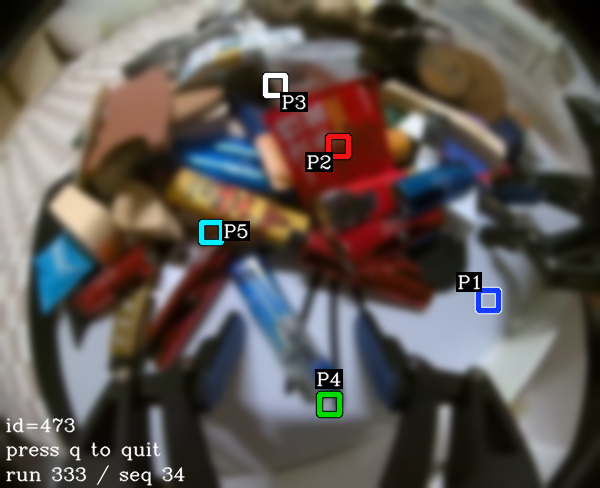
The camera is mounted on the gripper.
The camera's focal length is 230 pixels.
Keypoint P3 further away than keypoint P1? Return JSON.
{"estimate": false}
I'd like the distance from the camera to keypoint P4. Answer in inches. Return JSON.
{"estimate_in": 4.3}
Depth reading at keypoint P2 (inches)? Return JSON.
{"estimate_in": 4.0}
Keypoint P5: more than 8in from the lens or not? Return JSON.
{"estimate": false}
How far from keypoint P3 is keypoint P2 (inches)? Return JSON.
{"estimate_in": 2.0}
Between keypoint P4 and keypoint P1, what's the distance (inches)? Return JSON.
{"estimate_in": 5.3}
